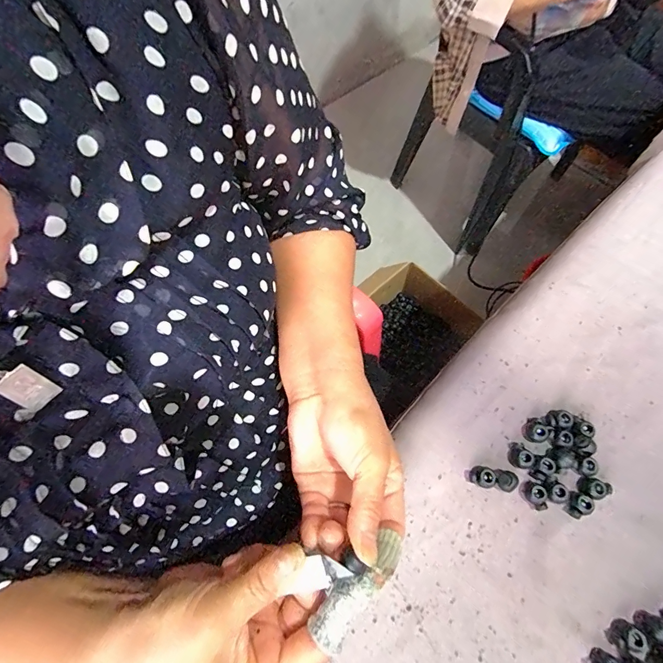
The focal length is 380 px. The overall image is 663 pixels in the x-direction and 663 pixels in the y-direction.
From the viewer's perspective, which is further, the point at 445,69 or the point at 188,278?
the point at 445,69

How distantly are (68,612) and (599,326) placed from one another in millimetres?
466

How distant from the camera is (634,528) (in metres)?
0.294

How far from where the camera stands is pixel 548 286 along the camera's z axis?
0.377 meters

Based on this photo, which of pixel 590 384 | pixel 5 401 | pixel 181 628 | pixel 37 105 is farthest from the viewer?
pixel 590 384

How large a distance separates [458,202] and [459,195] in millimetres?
25

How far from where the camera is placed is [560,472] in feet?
0.993

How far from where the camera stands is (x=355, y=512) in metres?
0.229

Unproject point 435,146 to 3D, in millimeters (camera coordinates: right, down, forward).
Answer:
(357, -636, 1310)

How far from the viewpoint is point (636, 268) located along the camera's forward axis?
1.262 ft

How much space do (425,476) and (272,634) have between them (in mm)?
151

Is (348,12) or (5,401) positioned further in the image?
(348,12)

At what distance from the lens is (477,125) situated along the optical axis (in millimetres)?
858

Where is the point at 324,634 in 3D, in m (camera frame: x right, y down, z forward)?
(-0.004, 0.166, 0.209)

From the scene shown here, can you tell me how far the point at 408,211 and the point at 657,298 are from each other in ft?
2.664

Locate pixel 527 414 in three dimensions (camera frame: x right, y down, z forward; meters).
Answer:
(0.168, 0.071, 0.328)

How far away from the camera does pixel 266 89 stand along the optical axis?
0.663 feet

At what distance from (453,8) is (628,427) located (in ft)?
2.214

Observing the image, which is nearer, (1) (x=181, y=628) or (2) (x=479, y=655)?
(1) (x=181, y=628)

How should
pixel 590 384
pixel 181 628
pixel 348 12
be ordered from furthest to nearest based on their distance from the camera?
pixel 348 12 > pixel 590 384 > pixel 181 628

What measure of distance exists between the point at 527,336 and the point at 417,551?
0.693 feet

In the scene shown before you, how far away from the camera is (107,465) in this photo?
0.193 meters

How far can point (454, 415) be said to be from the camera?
327mm
